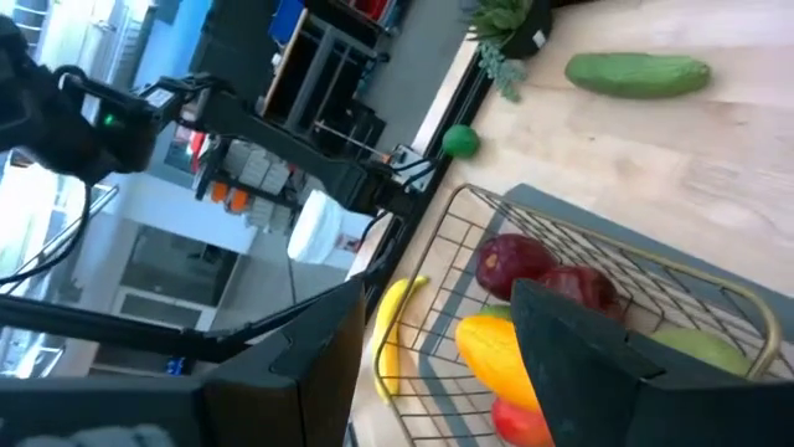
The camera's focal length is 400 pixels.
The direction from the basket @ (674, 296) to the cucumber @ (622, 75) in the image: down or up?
Up
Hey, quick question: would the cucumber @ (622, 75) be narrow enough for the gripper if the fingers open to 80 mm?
Yes
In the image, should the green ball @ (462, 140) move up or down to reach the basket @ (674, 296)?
Down
